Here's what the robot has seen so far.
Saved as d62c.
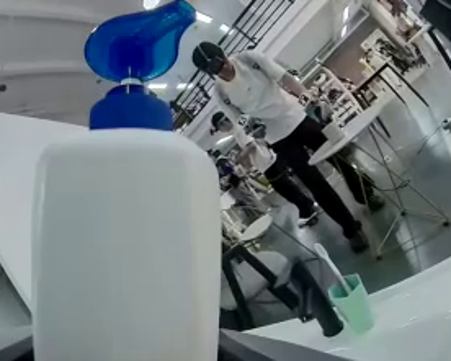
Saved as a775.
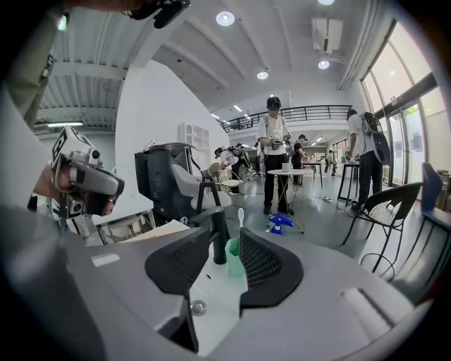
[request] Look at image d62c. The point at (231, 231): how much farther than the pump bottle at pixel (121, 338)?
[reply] ~208.4 cm.
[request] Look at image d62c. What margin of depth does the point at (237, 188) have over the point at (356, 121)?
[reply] ~275.6 cm.
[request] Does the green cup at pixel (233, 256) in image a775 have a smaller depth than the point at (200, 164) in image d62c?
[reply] No.
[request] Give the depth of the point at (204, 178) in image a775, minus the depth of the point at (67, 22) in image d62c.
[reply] -285.5 cm.
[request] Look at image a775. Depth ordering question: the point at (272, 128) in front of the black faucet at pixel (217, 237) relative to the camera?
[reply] No.
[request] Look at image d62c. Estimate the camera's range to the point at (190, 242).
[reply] ~6.1 cm.
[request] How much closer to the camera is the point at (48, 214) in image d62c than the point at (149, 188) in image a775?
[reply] 134.8 cm.
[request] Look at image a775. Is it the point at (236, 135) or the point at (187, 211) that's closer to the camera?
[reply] The point at (187, 211).
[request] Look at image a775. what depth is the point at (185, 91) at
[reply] ~256.7 cm.
